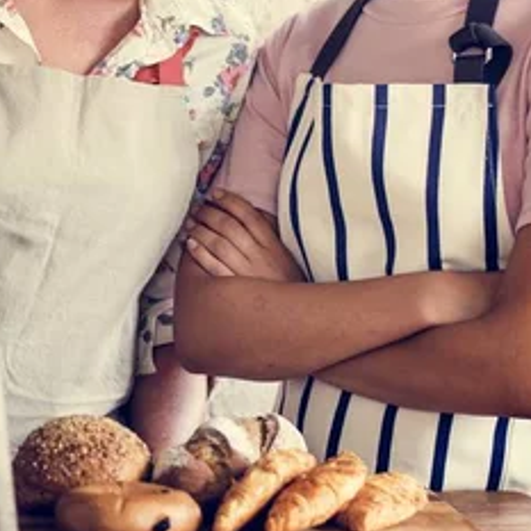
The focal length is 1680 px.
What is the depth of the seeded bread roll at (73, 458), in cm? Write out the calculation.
Endpoints: (15, 492), (149, 449)
Real size: about 12.6 cm
Size in pixels = sqrt((149 - 15)^2 + (492 - 449)^2) = 141 px
Distance from the camera = focal length * real size / size in pixels = 1680 * 12.6 / 141 = 150.1 cm
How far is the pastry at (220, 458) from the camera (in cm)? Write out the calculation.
Endpoints: (156, 483), (283, 416)
Real size: about 12.8 cm
Size in pixels = sqrt((283 - 156)^2 + (483 - 416)^2) = 144 px
Distance from the camera = focal length * real size / size in pixels = 1680 * 12.8 / 144 = 149.3 cm
